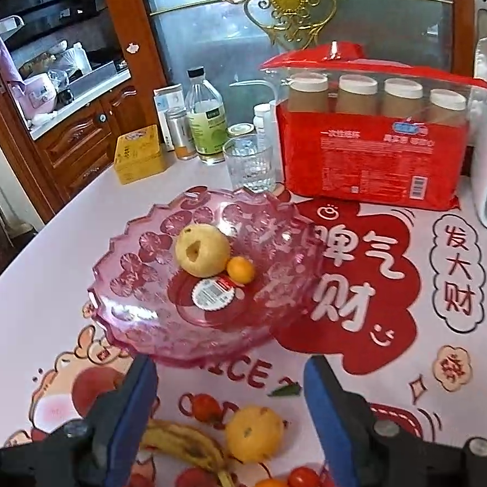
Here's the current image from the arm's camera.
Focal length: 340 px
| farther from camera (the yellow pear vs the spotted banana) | yellow pear |
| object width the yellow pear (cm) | 7.3 |
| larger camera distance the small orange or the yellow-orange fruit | small orange |
